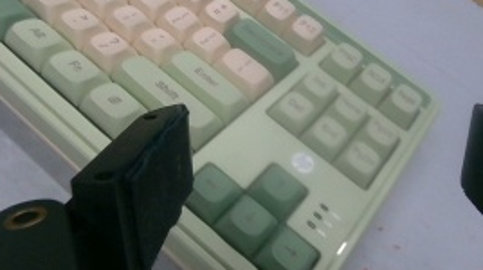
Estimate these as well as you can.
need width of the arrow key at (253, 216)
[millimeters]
around 16 millimeters
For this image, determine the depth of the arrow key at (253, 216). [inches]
around 5.7 inches
